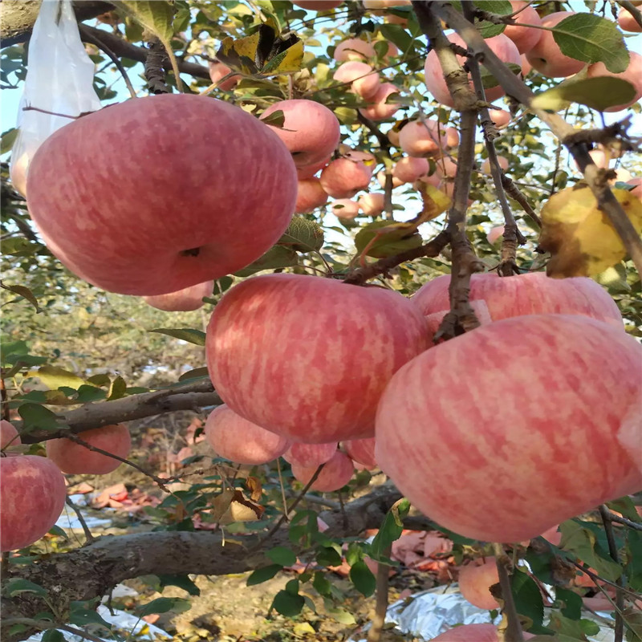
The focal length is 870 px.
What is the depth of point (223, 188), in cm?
30.3
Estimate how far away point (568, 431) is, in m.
0.27
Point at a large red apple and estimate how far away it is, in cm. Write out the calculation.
Location: (162, 193)
Endpoints: (30, 205), (294, 180)
Apparent size = √((294 − 30)² + (205 − 180)²) = 265 px
Physical size ≈ 9.4 cm
Distance from the camera = focal length × physical size / apparent size = 870 × 9.4 / 265 = 30.9 cm
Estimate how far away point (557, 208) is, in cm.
26.8
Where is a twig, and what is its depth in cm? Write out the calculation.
Location: (397, 260)
Endpoints: (343, 282), (448, 239)
Apparent size = √((448 − 343)² + (282 − 239)²) = 113 px
Physical size ≈ 4.2 cm
Distance from the camera = focal length × physical size / apparent size = 870 × 4.2 / 113 = 32.3 cm
